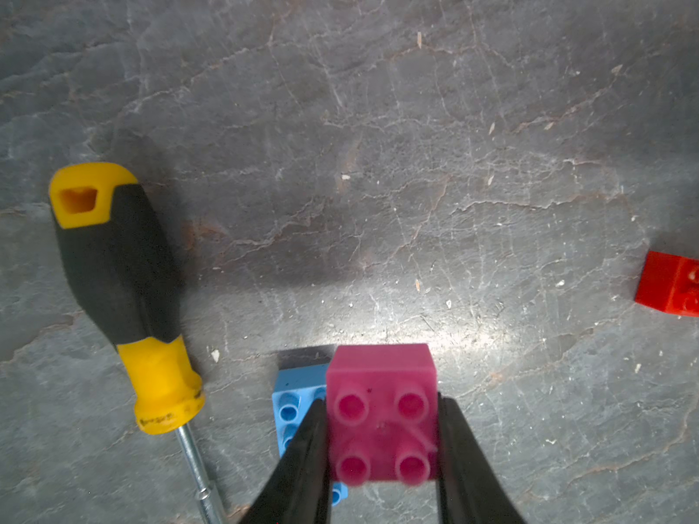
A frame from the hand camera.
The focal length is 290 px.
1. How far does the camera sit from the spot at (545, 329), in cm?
~16.8 centimeters.
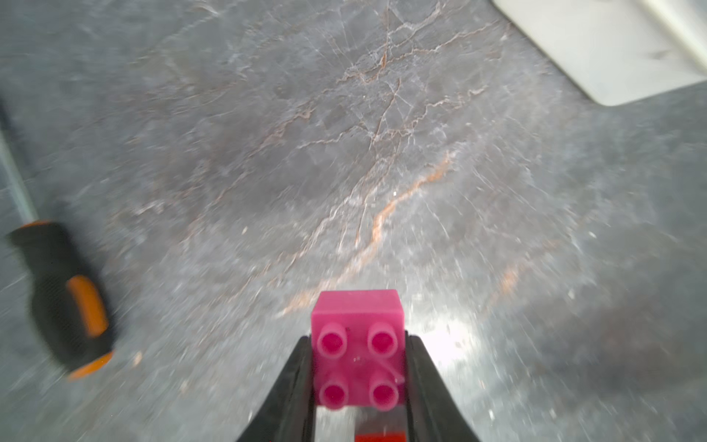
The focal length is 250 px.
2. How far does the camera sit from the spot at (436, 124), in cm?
~17.6 centimeters.
